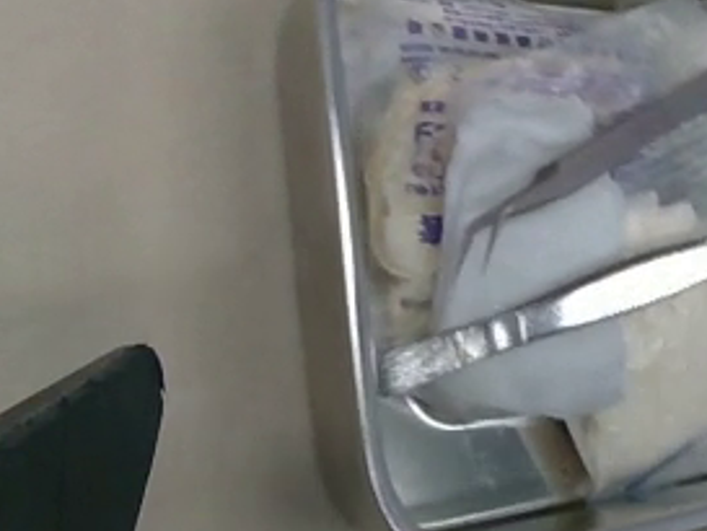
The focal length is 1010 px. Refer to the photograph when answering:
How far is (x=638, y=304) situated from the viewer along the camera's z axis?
0.830ft

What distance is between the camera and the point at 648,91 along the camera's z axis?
274mm

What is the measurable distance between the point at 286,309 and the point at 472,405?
5.1 cm

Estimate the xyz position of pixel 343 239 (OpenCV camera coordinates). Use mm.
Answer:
(-2, -6, 212)

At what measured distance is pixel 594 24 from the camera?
0.272m

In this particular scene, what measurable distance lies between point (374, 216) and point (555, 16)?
0.262 ft

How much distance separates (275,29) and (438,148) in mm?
53

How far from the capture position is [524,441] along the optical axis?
267 millimetres

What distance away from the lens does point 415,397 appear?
0.821 ft

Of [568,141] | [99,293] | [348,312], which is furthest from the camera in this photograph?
[568,141]

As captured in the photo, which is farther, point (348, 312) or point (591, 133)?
point (591, 133)

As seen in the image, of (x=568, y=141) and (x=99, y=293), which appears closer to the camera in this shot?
(x=99, y=293)

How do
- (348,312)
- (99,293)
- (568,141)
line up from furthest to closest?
(568,141), (99,293), (348,312)

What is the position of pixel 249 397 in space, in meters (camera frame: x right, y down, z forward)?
(-0.023, 0.030, 0.243)

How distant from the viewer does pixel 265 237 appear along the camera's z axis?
0.251 m

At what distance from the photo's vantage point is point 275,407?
245mm

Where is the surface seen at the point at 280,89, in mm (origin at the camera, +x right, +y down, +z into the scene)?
(-18, -45, 258)

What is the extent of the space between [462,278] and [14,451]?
0.147m

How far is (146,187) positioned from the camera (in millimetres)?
241

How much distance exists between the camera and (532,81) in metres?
0.258

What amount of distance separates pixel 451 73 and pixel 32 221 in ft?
0.341

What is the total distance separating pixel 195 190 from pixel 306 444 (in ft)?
0.215
